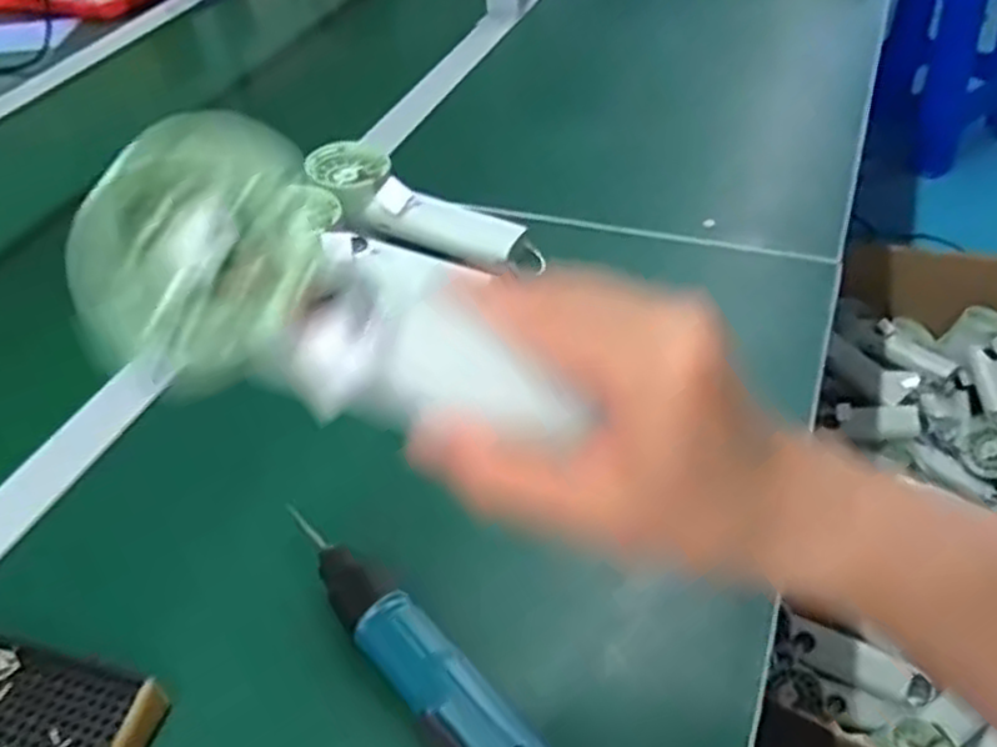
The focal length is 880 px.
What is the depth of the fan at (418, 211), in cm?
64.5
